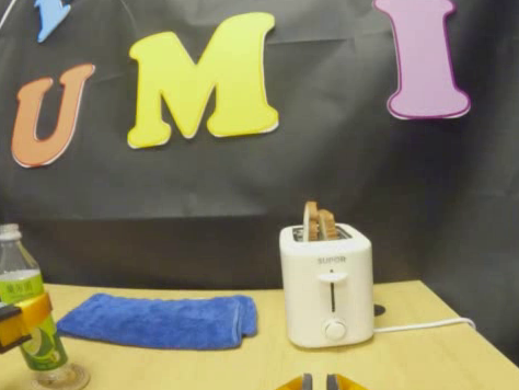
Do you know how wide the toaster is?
~0.117 meters

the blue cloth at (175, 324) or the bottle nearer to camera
the bottle

